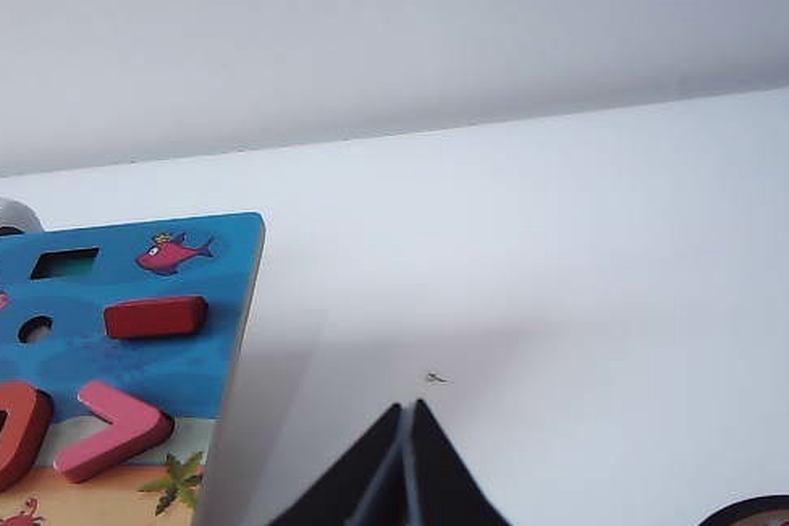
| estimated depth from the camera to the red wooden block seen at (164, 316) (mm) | 259 |
